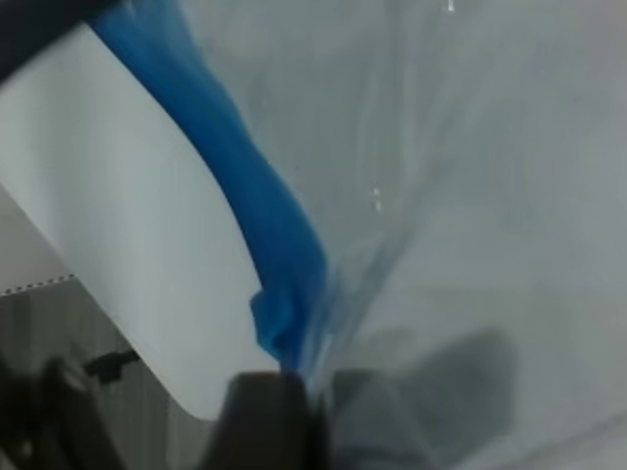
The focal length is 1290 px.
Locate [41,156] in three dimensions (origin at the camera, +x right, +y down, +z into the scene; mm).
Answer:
(-134, -39, 632)

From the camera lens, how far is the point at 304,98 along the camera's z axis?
1.285ft

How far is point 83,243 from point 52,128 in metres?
0.06

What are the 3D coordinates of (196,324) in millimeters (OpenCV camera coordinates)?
(-47, 36, 522)

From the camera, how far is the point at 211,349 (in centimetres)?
51.6

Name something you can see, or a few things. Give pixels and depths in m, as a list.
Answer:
- bag [547,45]: 0.320 m

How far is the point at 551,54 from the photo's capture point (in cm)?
31.9

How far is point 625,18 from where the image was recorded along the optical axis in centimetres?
29.9

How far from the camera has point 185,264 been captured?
51.9cm

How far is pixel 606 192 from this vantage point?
1.030 ft

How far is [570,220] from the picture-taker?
32.4cm

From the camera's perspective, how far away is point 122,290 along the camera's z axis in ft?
1.91
